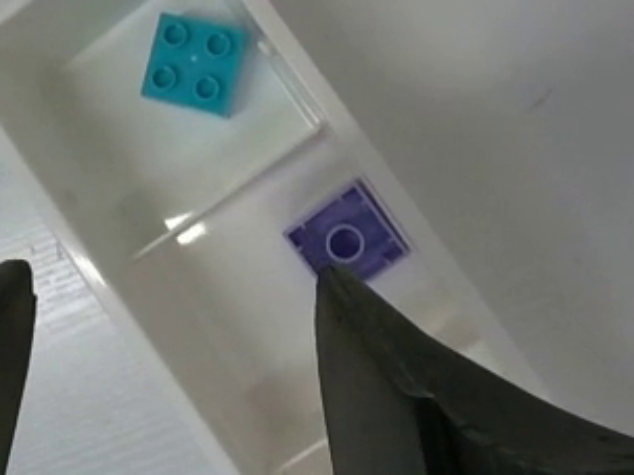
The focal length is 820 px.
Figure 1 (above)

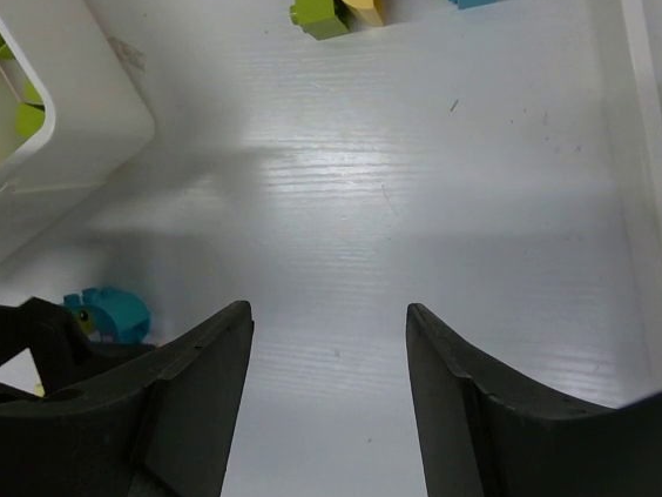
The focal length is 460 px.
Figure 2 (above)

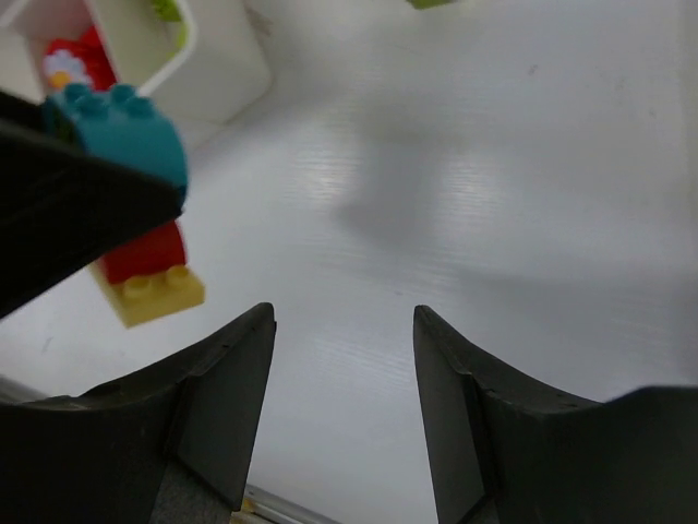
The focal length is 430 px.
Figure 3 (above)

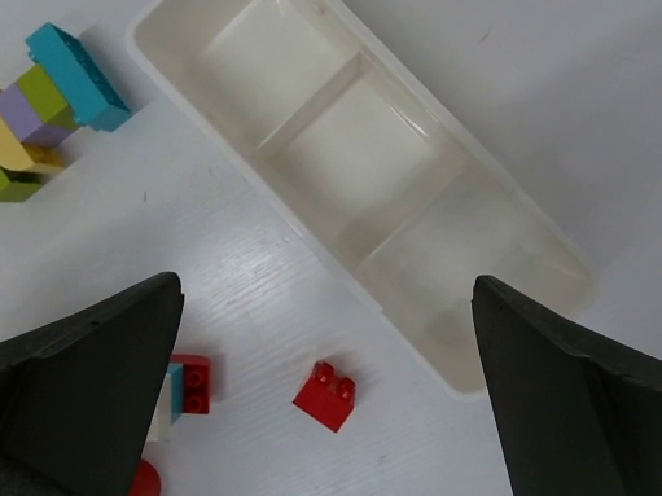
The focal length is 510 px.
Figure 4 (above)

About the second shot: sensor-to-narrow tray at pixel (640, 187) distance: 19.2 centimetres
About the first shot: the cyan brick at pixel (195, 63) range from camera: 29.1 centimetres
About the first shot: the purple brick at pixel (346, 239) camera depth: 29.2 centimetres
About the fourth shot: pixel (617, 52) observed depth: 29.9 centimetres
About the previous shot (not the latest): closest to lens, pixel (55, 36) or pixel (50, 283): pixel (50, 283)
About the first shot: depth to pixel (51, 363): 32.1 centimetres
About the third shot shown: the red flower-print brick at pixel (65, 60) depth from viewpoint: 32.2 centimetres
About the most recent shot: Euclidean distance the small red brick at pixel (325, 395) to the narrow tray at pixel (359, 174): 13.4 centimetres
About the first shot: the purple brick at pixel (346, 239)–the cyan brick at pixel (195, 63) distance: 8.3 centimetres
